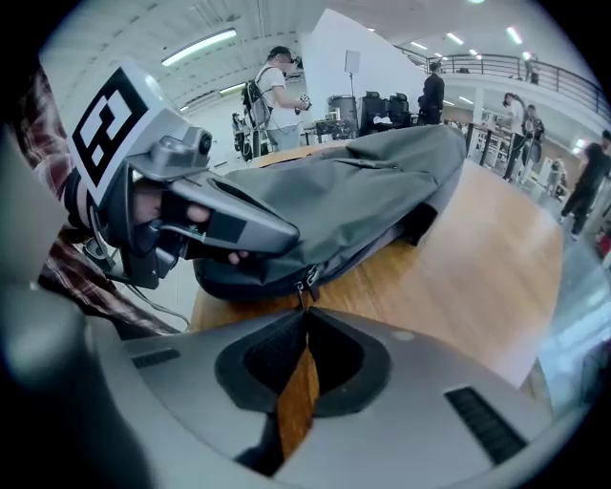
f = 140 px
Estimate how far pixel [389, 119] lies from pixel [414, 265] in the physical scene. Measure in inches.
142.1
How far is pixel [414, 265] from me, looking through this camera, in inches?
5.5
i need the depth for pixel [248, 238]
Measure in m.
0.097
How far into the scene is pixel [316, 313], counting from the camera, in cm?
9.5
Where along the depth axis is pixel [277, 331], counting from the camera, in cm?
7.0
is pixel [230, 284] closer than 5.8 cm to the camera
No
